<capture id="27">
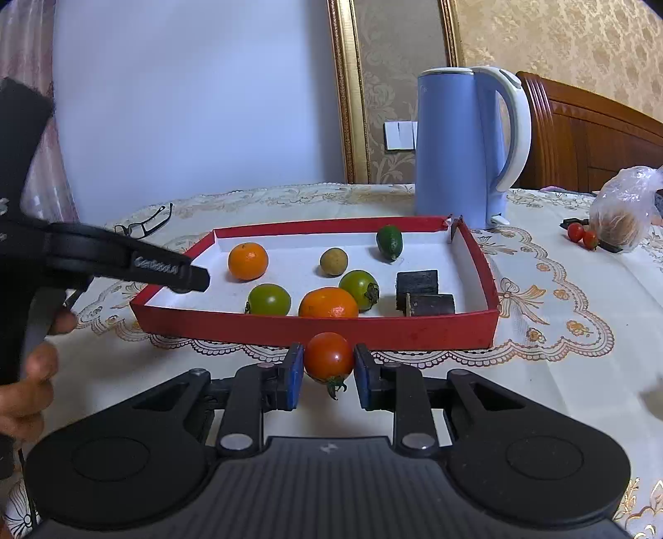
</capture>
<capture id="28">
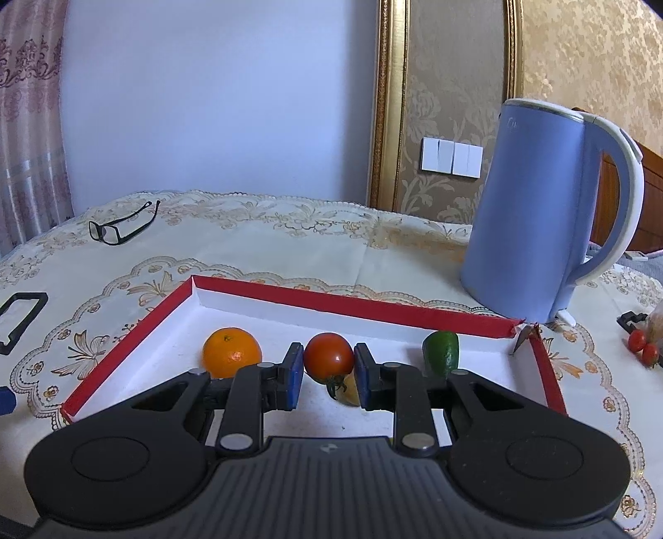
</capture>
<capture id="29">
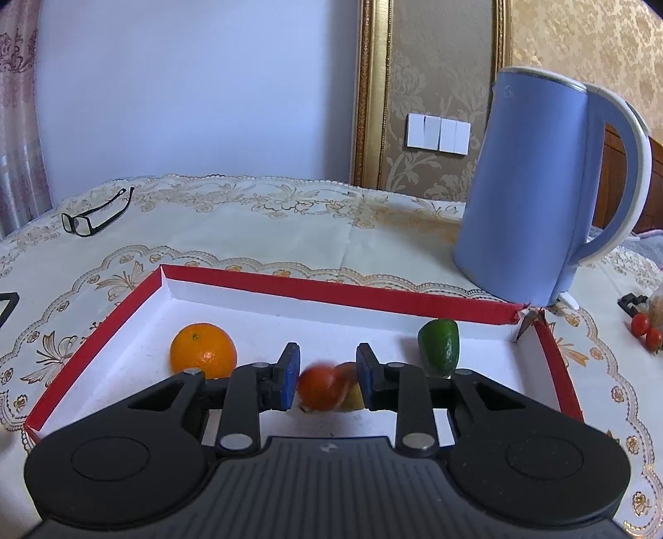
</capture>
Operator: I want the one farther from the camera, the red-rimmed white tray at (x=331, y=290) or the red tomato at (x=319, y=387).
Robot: The red-rimmed white tray.
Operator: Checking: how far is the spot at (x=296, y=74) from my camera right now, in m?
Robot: ~0.725 m.
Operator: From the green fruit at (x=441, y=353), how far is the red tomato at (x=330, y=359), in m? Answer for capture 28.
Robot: ~0.127 m.
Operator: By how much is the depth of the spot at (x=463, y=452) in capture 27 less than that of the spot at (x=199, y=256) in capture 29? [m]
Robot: 0.281 m.
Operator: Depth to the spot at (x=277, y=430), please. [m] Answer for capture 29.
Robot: ~0.165 m.
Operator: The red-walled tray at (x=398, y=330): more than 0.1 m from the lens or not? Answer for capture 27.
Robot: Yes.
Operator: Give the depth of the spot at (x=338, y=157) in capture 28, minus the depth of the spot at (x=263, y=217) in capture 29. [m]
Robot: 0.446 m.
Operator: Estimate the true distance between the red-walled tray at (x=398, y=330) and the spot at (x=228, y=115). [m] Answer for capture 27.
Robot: ~1.032 m.
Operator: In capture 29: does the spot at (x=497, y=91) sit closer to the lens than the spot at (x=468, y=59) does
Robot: Yes.
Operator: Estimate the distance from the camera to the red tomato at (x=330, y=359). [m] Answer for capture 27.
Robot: ~0.121 m.
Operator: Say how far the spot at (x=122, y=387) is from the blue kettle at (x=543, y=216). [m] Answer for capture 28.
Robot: ~0.405 m.
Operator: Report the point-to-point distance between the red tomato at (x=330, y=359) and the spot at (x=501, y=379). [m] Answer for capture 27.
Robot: ~0.134 m.
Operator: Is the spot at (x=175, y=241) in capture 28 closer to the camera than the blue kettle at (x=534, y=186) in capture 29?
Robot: No.
